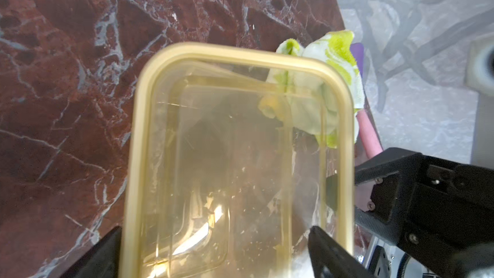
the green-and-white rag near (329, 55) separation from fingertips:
245 mm
